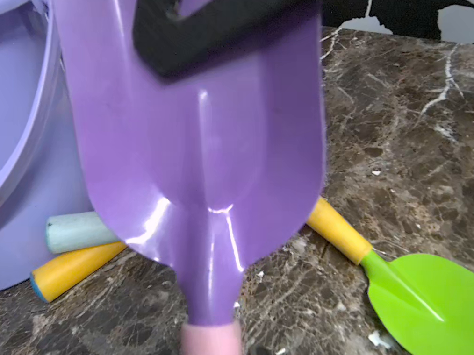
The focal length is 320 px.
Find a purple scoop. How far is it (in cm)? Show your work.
Position in the image: (201, 151)
Opposite edges: (79, 147), (323, 125)
Apparent size = √((323 - 79)² + (147 - 125)²) = 245 px
True size ≈ 7.0 cm
Depth = focal length · true size / apparent size = 320 · 7.0 / 245 = 9.1 cm
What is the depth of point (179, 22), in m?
0.081
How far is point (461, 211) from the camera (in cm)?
25.0
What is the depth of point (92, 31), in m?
0.090
